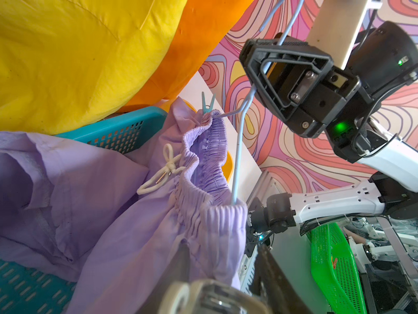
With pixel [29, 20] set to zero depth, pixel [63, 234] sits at forty-three millimetres.
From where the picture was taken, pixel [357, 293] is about six hundred eighty-four millimetres away.
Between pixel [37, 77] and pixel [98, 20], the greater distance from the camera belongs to pixel [37, 77].
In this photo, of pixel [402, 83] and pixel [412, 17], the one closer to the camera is pixel [402, 83].
